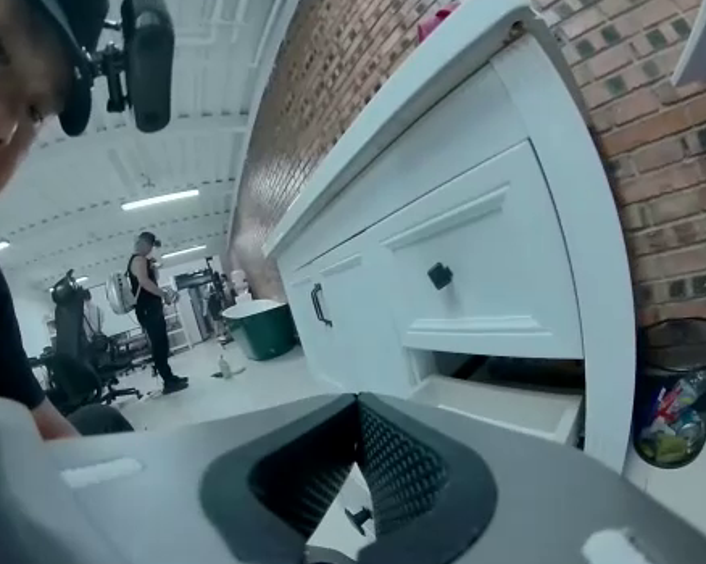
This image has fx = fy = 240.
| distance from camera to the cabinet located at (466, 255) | 0.276 meters. |
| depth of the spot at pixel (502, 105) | 0.183 meters. |
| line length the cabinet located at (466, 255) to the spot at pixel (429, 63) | 0.218 meters. |
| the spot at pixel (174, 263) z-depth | 4.447 meters. |
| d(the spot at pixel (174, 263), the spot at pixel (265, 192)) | 3.532 meters. |
